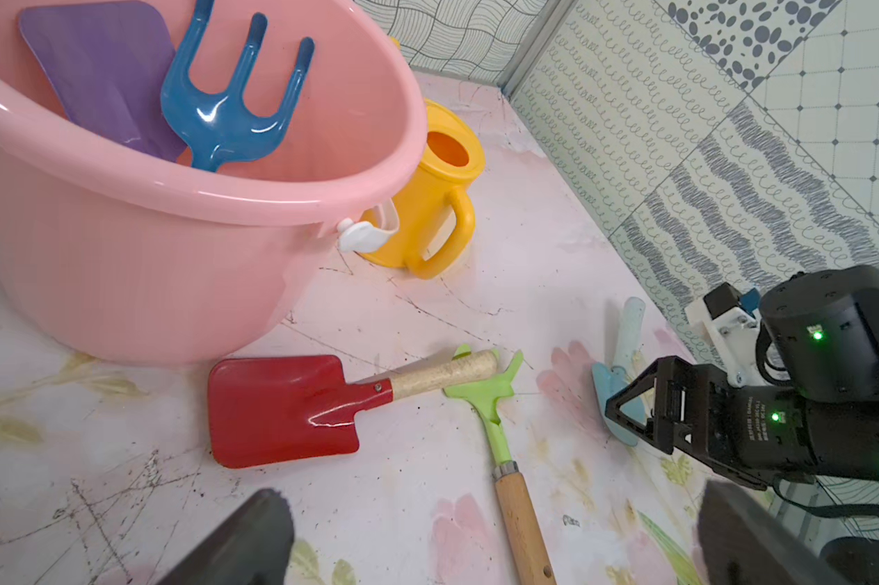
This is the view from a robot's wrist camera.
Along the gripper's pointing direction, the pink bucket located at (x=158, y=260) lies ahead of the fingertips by 11.2 centimeters.
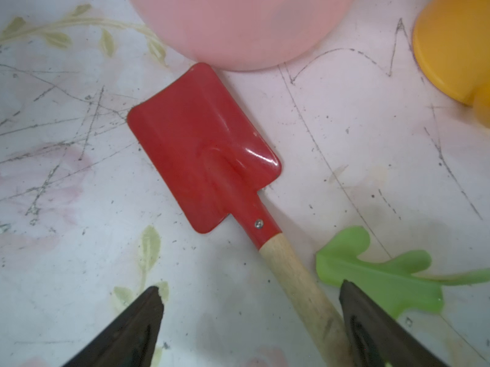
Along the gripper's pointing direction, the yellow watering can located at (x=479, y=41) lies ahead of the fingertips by 7.4 centimeters.
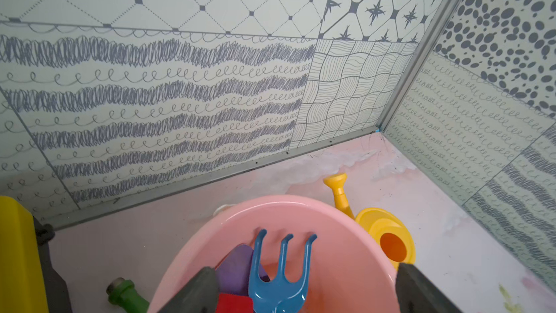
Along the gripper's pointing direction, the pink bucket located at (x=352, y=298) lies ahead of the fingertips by 10.1 centimeters.
